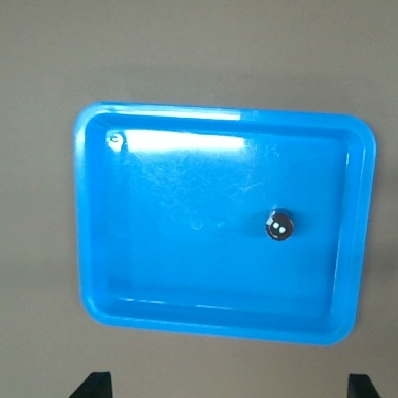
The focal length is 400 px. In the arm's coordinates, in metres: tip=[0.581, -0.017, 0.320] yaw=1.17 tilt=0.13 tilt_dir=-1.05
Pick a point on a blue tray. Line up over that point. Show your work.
Blue tray: at (221, 272)
Spot straight below the gripper: (268, 245)
Gap right in the image ≈ -0.058 m
Gap up in the image ≈ -0.035 m
Image right, in the arm's axes = (cos(yaw), sin(yaw)) = (cos(1.17), sin(1.17)) = (0.390, 0.921)
Image up, in the arm's axes = (-sin(yaw), cos(yaw)) = (-0.921, 0.390)
Move = gap right × image right + gap up × image up = -0.058 × (0.390, 0.921) + (-0.035) × (-0.921, 0.390) = (0.010, -0.067) m
New position = tip + move = (0.581, -0.017) + (0.010, -0.067) = (0.591, -0.084) m
Distance to move = √(0.010² + (-0.067)²) = 0.068 m
Lined up already (within 0.02 m)? 0.068 ≥ 0.02, so no
